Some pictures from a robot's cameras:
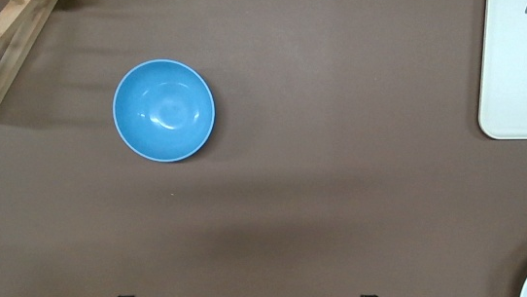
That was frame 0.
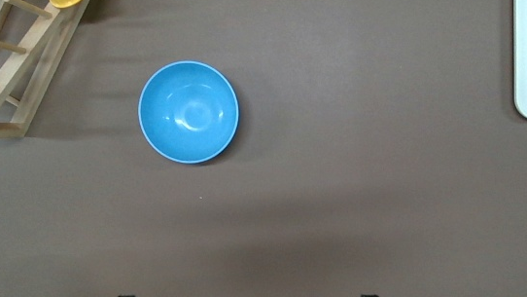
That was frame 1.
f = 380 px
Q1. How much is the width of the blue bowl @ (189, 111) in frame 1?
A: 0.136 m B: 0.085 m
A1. A

